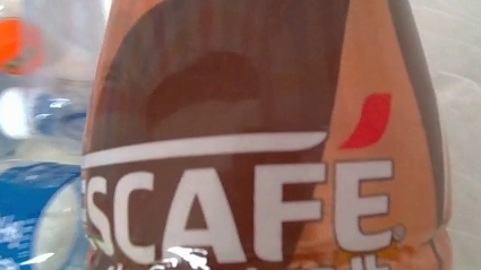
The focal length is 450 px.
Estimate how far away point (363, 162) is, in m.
0.05
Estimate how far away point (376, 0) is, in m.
0.06
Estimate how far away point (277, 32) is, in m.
0.05
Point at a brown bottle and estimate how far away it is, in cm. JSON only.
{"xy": [265, 200], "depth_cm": 5.0}
